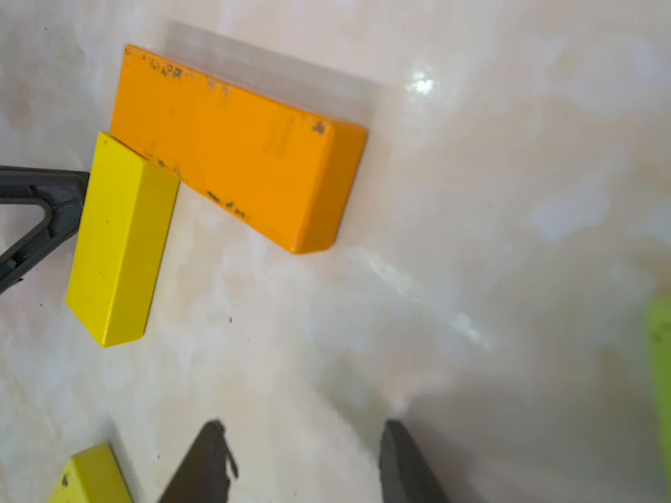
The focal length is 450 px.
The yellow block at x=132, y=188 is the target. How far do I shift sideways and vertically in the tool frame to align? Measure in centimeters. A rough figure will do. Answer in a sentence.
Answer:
To center the yellow block at x=132, y=188 on the tool axis, the gripper moves 5 cm left and 3 cm up.
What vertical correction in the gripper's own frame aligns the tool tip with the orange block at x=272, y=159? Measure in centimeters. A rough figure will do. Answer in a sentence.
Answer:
The up/down move of the end effector in its own frame that lines it up with the orange block at x=272, y=159 is 5 cm up.
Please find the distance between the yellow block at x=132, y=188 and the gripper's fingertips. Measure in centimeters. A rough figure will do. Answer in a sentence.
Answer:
The gap from the gripper tips to the yellow block at x=132, y=188 is around 9 cm.
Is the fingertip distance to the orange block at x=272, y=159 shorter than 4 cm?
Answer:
No.
